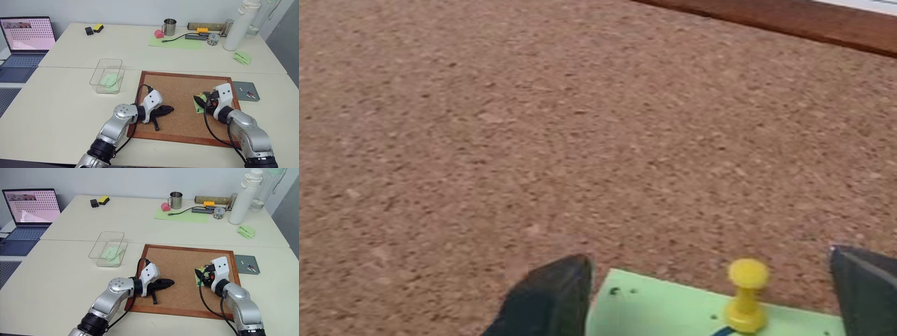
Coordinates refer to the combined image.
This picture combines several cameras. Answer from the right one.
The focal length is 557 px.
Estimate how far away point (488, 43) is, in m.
0.185
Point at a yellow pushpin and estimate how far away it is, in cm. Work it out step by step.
Location: (746, 293)
Edge pixels: (746, 334), (748, 258)
Size in the image = sqrt((748 - 746)^2 + (334 - 258)^2) = 76 px
True size ≈ 1.4 cm
Distance from the camera = focal length * true size / size in the image = 557 * 1.4 / 76 = 10.3 cm
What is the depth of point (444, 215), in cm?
13.4
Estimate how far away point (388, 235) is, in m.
0.132
